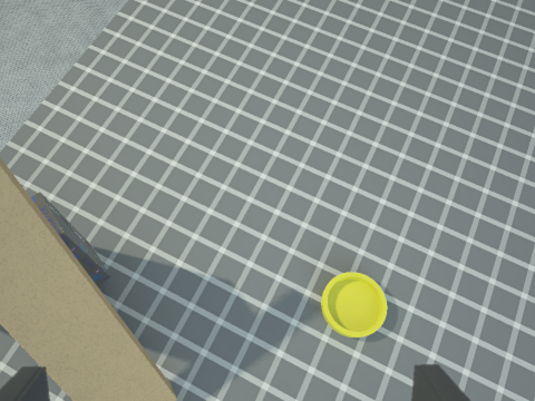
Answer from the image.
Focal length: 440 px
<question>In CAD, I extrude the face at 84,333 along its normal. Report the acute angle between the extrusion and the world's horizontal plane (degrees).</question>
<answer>Around 42°.</answer>
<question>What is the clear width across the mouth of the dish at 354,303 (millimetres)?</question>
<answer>Around 51 millimeters.</answer>
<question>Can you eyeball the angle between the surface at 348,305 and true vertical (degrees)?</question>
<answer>Around 90°.</answer>
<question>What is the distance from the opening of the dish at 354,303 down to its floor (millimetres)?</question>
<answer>Around 9 millimeters.</answer>
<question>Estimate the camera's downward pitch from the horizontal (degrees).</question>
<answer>Around 66°.</answer>
